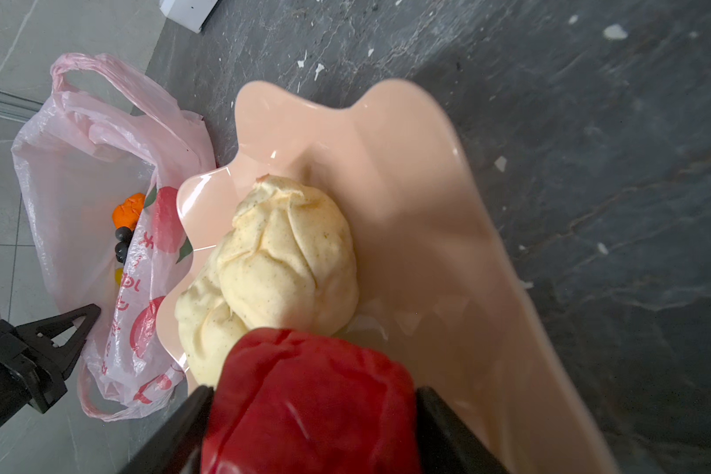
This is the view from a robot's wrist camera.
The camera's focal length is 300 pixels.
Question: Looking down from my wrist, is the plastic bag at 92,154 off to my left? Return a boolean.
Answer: true

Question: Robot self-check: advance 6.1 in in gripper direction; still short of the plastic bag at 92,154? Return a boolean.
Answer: true

